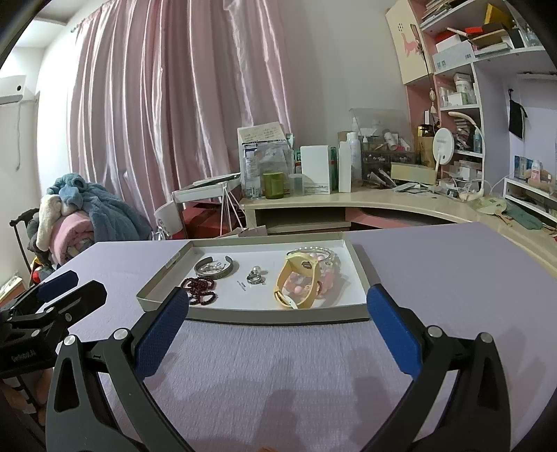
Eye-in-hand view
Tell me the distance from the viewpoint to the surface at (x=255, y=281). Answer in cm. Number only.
29.9
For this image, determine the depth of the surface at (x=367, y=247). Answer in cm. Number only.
36.1
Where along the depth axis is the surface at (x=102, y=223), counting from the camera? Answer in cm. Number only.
78.4
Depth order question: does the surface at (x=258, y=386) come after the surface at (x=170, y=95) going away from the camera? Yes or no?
no
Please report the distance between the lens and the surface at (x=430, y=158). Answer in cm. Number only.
81.5
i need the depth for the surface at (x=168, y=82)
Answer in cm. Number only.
85.9
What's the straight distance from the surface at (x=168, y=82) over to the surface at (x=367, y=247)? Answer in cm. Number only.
121.9
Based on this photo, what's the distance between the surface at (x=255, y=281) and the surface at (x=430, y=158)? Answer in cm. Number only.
101.4
